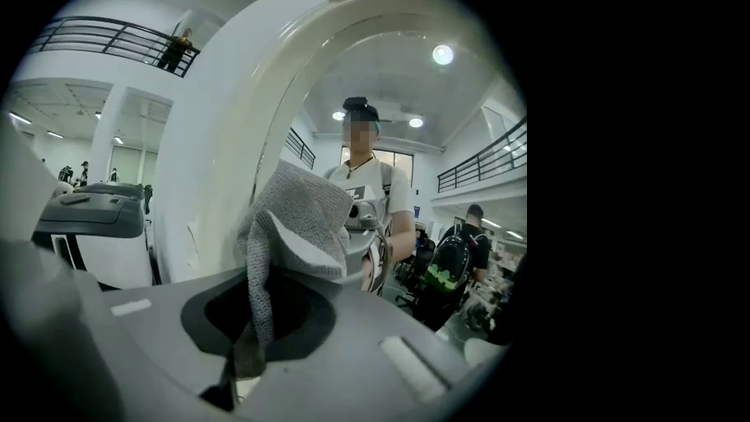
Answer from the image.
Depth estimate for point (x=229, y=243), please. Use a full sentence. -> The depth of point (x=229, y=243) is 11.6 cm.
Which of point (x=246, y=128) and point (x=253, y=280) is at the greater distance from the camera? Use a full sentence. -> Between point (x=246, y=128) and point (x=253, y=280), the object deeper in the scene is point (x=246, y=128).
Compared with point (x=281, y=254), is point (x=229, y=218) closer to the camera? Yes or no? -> no
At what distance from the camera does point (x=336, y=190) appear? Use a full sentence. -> Along the camera's viewing axis, point (x=336, y=190) is 9.7 cm out.
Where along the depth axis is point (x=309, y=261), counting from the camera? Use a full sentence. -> The camera sees point (x=309, y=261) at a depth of 8.3 cm.
